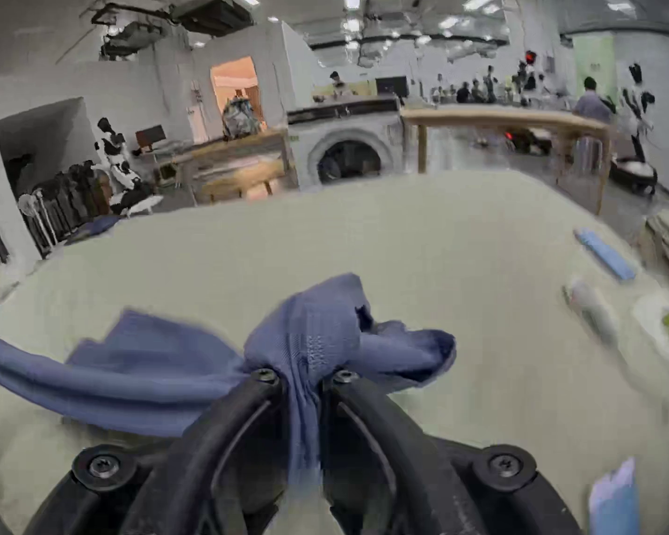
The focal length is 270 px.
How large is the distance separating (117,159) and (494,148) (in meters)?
5.853

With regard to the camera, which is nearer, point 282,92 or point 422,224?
point 422,224

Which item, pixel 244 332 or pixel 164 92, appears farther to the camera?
pixel 164 92

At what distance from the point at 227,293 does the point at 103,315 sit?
31.3 cm

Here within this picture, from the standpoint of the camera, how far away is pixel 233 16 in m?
3.486

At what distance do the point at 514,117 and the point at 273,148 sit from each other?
142.0 centimetres

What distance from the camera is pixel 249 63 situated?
4729 millimetres

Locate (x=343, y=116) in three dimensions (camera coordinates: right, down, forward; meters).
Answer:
(0.063, -0.755, 1.192)

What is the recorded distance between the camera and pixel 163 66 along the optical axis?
396.7cm

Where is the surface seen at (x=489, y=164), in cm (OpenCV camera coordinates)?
(202.5, -126.2, 289.9)

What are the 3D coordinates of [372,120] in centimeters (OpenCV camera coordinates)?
(20.8, -73.2, 120.1)

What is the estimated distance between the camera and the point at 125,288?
0.507 m

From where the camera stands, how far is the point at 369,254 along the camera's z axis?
1.680 ft

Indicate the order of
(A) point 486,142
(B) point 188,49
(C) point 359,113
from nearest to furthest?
(C) point 359,113, (A) point 486,142, (B) point 188,49

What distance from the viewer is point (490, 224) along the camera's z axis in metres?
0.538

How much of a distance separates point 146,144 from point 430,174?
5633 mm

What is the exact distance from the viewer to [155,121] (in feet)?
14.687

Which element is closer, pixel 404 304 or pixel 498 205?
pixel 404 304

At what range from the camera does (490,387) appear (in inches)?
10.07

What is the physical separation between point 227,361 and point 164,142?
624.4 centimetres

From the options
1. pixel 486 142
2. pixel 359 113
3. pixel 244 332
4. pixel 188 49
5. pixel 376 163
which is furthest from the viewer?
pixel 188 49

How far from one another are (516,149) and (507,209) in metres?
3.723

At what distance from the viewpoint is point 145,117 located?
13.680ft
